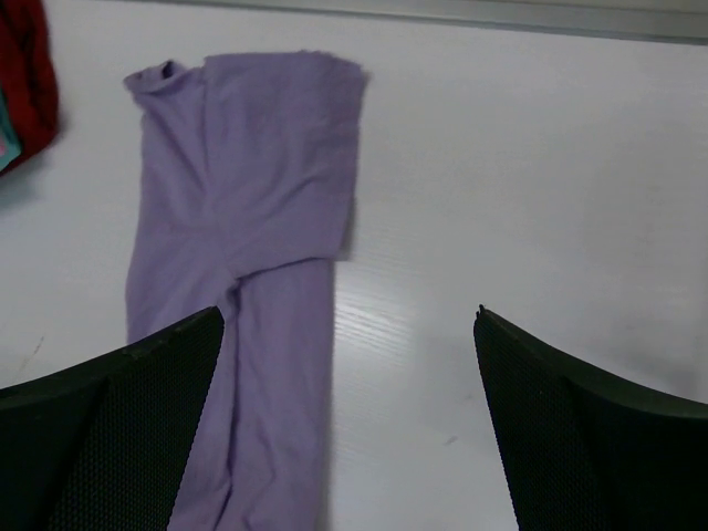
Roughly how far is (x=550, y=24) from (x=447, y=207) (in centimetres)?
18.7

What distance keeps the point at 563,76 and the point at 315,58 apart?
0.728ft

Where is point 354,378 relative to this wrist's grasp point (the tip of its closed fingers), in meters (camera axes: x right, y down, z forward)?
(-0.002, 0.079, 0.218)

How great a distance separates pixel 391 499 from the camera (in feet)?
1.13

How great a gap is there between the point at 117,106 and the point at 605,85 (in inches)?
19.33

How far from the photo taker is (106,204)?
0.46 metres

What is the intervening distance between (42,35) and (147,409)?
0.62 m

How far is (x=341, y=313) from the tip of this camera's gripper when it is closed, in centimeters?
23.1

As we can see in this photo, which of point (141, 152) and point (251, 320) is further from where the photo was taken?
point (141, 152)

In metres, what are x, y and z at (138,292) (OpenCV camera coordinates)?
(-0.222, 0.030, 0.425)

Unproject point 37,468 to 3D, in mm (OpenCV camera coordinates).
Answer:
(-51, 32, 66)

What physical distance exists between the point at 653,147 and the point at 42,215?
60.5 centimetres

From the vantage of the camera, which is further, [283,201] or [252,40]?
[252,40]

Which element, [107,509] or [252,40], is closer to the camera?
[107,509]

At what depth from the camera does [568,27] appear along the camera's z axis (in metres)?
0.37

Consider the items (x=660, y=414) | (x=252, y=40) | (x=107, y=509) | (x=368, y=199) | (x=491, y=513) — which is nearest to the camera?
(x=660, y=414)

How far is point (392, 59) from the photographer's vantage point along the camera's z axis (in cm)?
40.8

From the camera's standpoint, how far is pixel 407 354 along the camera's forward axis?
360 mm

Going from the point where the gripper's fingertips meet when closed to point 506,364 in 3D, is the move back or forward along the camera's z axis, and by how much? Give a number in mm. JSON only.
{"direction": "back", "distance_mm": 33}

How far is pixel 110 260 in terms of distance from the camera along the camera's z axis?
446 mm

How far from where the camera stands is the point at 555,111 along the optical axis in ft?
1.19

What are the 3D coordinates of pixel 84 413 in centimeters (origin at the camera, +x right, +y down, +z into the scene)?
(-5.0, 2.7, 7.7)

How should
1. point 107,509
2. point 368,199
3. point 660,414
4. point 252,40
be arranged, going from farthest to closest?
point 252,40, point 368,199, point 107,509, point 660,414

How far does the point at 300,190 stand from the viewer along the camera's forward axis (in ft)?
1.31

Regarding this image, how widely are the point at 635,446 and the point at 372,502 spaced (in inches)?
13.16

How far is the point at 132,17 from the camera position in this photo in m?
0.50

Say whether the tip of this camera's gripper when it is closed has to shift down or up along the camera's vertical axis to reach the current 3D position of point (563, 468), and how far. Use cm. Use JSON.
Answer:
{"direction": "down", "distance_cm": 2.1}
